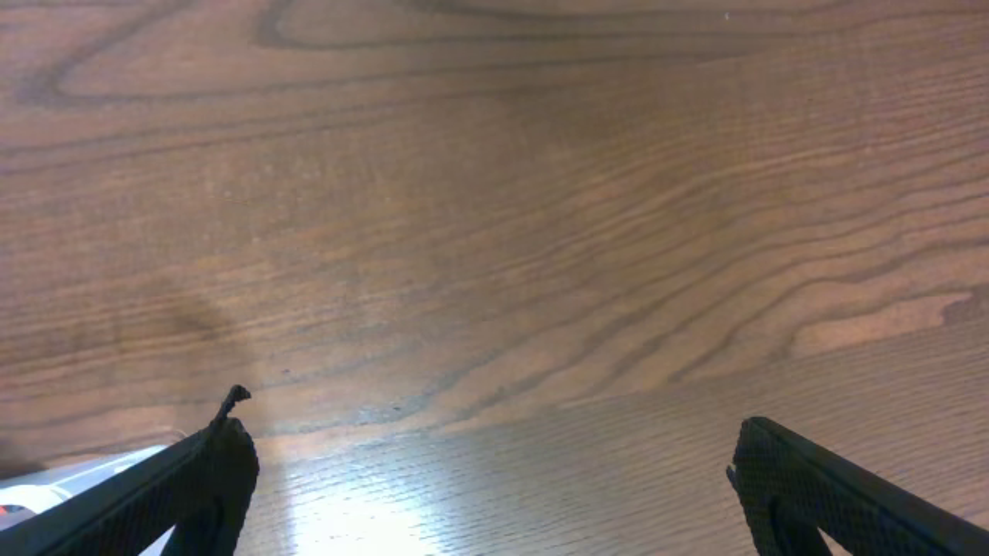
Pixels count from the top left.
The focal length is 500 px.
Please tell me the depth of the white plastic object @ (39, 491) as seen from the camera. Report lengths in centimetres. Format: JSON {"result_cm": 28.5}
